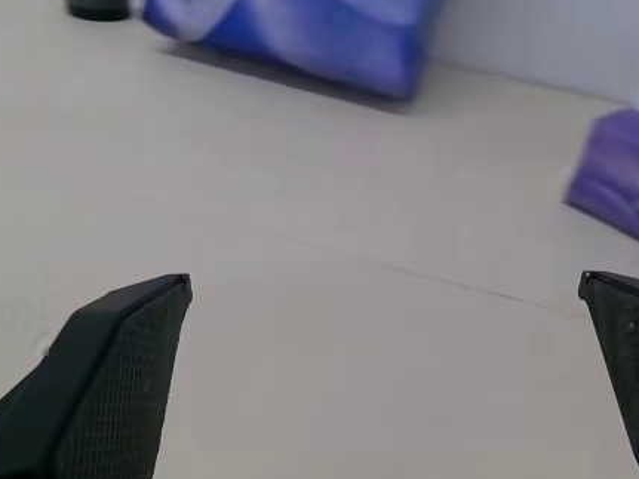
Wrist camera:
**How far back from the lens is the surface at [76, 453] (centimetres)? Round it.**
Roughly 6 centimetres from the viewpoint.

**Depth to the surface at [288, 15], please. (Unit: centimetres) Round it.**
Roughly 46 centimetres.

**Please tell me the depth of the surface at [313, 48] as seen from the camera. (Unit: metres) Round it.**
0.46 metres from the camera.

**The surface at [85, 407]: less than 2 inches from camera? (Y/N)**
N

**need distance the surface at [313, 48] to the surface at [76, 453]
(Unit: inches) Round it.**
It's about 17 inches.

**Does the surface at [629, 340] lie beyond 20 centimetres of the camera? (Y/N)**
N

